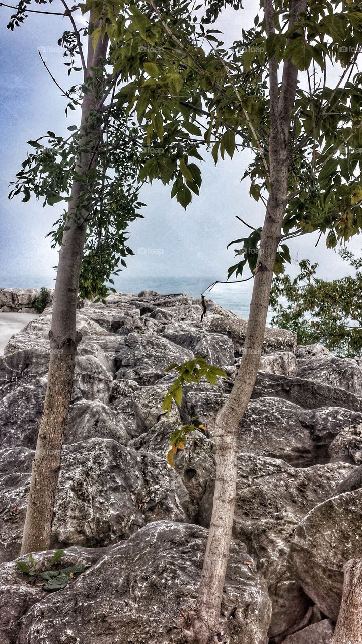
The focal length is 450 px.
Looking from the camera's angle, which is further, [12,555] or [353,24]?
[12,555]

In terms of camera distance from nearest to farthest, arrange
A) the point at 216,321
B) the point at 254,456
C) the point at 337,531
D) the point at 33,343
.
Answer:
the point at 337,531 < the point at 254,456 < the point at 33,343 < the point at 216,321

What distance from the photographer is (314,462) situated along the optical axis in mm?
7426

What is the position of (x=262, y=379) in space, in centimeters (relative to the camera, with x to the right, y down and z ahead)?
(168, 118, 935)

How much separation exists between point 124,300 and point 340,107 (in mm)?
19375

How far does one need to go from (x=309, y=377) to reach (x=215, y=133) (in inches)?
363

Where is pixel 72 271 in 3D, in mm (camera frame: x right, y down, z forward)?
(-1250, -581, 5219)

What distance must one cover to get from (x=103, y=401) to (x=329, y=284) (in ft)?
55.2

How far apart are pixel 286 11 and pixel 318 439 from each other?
20.0 feet

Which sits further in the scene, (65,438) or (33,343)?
(33,343)

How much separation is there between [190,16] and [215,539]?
6010mm

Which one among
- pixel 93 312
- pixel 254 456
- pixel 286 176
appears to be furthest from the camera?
pixel 93 312

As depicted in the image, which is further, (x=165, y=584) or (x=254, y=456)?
(x=254, y=456)

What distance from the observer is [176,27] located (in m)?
4.55

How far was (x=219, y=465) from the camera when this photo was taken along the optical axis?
323cm

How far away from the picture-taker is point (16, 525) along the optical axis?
539 centimetres

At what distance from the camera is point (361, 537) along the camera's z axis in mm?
4117

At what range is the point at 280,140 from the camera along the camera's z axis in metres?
3.26

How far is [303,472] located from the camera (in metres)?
6.00

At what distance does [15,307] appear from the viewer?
1176 inches

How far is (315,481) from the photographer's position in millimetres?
5852

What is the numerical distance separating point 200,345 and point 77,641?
908 centimetres

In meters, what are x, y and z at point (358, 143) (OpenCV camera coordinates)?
(1.28, -1.30, 3.29)
